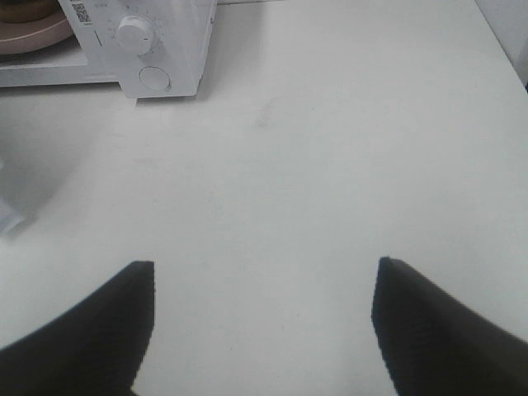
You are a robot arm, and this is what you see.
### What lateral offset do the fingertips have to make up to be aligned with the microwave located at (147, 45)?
The left-right offset of the microwave located at (147, 45) with respect to the end effector is 115 millimeters left.

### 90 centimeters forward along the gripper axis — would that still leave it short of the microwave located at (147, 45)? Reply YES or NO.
NO

